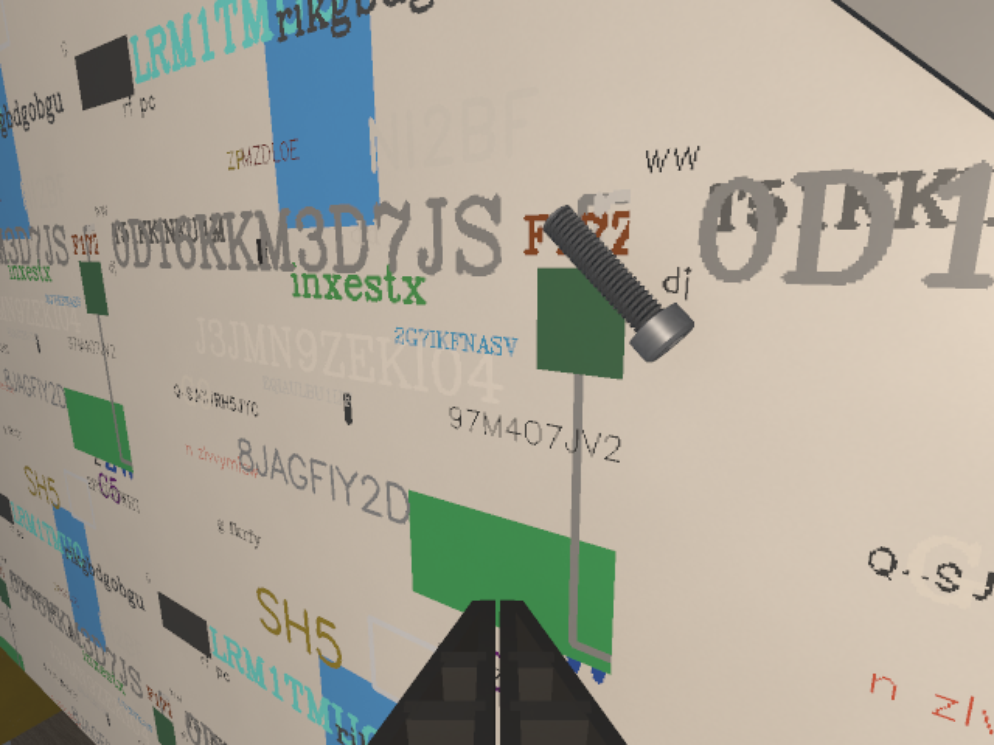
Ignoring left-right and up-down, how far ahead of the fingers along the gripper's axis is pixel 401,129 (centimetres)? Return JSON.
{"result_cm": 4.2}
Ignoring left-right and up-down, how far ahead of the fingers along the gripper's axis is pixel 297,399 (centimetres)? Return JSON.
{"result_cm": 4.9}
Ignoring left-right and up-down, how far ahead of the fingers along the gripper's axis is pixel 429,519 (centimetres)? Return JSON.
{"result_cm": 2.0}
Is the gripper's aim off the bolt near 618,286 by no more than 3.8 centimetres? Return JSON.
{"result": false}
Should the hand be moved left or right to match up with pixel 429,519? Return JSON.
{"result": "left"}
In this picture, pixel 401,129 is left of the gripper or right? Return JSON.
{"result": "left"}
